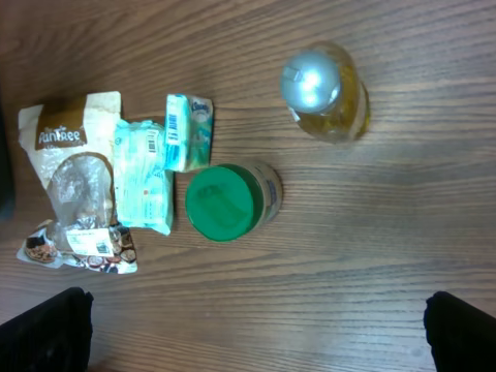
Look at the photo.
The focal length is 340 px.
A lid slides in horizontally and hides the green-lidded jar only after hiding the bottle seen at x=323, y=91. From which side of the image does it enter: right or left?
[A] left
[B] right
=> [B] right
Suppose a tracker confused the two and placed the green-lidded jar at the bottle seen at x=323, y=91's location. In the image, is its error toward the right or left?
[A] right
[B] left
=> [A] right
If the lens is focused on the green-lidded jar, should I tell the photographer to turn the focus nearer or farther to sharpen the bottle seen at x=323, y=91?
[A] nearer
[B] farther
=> [A] nearer
